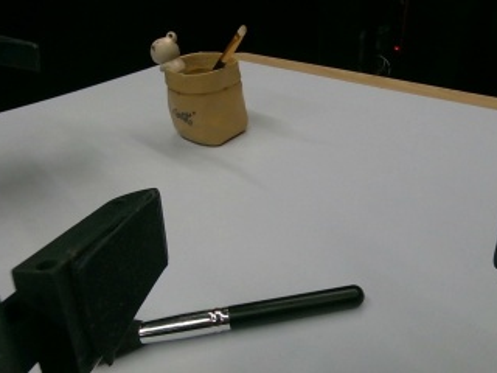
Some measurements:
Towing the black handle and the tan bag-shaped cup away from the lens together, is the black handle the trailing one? yes
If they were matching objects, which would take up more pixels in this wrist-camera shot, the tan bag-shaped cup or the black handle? the black handle
